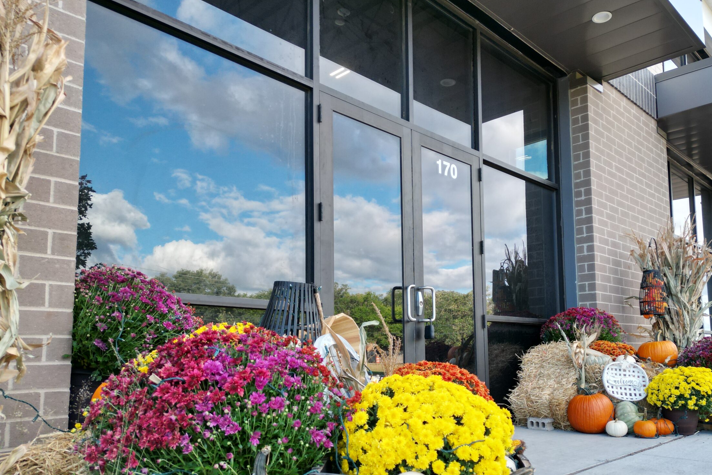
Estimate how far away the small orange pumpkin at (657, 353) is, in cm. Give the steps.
Opposite edges: (639, 346), (677, 357)
Physical size ~ 38.6 cm
Size in the image = sqrt((677 - 639)**2 + (357 - 346)**2) = 40 px
Focal length ~ 540 px
Distance from the camera = focal length * physical size / size in the image = 540 * 38.6 / 40 = 521.1 cm
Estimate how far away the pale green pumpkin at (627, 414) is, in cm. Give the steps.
Opposite edges: (627, 401), (627, 431)
Physical size ~ 23.6 cm
Size in the image = 431 - 401 = 30 px
Distance from the camera = focal length * physical size / size in the image = 540 * 23.6 / 30 = 424.8 cm
